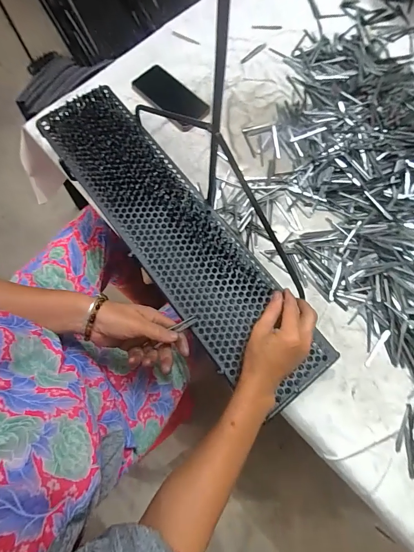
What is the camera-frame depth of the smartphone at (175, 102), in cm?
62.4
